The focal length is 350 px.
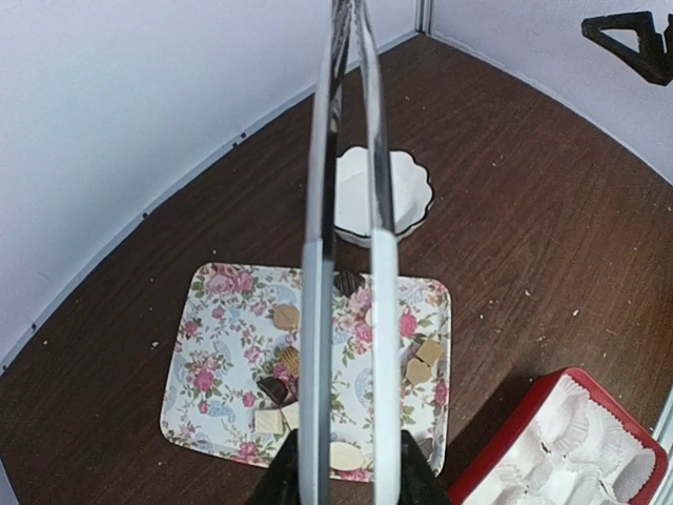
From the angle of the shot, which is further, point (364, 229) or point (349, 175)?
point (349, 175)

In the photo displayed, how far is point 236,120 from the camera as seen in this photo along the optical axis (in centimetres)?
52.2

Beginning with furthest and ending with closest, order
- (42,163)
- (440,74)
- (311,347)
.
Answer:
1. (440,74)
2. (42,163)
3. (311,347)

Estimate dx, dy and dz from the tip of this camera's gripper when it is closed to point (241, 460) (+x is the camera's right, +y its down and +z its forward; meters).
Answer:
(-0.104, 0.142, 0.210)

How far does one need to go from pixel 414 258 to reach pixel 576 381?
230 millimetres

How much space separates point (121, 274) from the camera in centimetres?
42.8

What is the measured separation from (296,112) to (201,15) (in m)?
0.225

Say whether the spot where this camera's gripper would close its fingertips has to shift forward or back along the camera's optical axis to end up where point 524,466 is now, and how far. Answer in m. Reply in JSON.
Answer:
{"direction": "forward", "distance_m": 0.181}

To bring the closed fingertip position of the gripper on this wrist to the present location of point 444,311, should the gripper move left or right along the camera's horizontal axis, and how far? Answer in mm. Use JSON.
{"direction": "right", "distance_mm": 103}

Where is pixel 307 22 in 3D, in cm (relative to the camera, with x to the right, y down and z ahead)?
(-6.2, -38.9, 48.3)

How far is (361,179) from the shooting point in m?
0.452

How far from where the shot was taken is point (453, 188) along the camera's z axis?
44.9 centimetres

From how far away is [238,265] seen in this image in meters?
0.419

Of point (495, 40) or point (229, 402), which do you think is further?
point (495, 40)

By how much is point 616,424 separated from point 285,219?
460 mm

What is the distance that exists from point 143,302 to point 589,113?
80.8cm

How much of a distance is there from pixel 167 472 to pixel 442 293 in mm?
366

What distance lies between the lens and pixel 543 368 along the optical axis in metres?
0.336

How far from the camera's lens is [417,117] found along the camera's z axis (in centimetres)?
51.6

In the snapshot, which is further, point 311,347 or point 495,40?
point 495,40

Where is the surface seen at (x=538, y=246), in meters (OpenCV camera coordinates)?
(0.244, -0.020, 0.402)

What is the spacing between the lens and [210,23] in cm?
37.7

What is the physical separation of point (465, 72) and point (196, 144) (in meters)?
0.494

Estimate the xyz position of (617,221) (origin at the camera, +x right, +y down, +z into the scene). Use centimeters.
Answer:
(39.7, -6.0, 41.1)

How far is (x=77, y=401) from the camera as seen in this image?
347 mm

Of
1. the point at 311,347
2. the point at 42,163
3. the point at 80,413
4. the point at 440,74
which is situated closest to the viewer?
the point at 311,347

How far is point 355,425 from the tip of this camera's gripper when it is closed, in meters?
0.257
